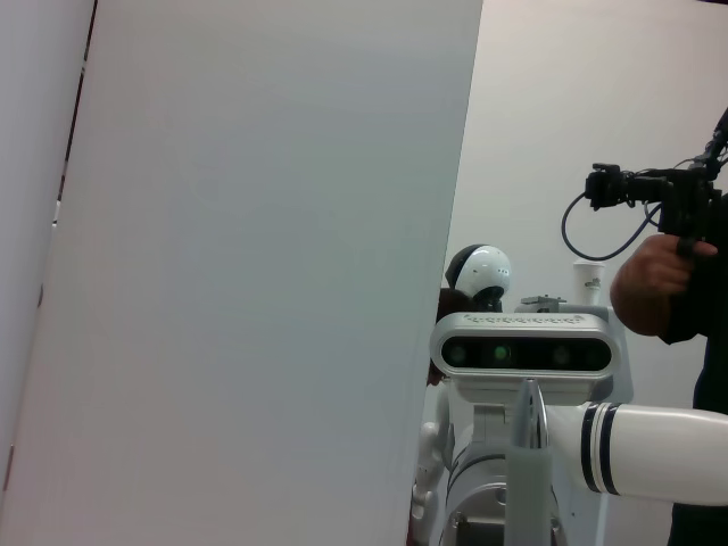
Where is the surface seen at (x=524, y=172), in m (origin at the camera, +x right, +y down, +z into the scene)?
(0.637, -0.393, 2.625)

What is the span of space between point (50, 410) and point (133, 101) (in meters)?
0.321

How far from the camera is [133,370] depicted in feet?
2.300

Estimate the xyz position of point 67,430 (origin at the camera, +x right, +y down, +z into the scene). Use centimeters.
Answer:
(-28.8, 15.5, 69.9)

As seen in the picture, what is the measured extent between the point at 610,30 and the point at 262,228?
7.909ft

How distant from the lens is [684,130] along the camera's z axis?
2650mm

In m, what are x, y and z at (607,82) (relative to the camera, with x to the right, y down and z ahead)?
(0.955, -0.737, 2.656)

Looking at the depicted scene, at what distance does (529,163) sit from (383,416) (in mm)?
2105

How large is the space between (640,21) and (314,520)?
2.587m

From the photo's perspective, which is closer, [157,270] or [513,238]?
[157,270]

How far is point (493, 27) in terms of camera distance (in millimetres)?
2676

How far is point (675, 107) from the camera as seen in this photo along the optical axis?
8.708ft

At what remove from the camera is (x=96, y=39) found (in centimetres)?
70.1

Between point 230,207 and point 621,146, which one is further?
point 621,146

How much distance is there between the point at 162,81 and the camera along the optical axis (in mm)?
704

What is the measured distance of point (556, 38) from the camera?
105.11 inches

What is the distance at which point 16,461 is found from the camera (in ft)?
2.290

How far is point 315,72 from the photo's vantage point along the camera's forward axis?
2.319 ft

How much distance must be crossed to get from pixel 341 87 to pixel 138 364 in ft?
1.143

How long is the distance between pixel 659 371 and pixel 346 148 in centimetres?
215.5

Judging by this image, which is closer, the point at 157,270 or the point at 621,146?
the point at 157,270
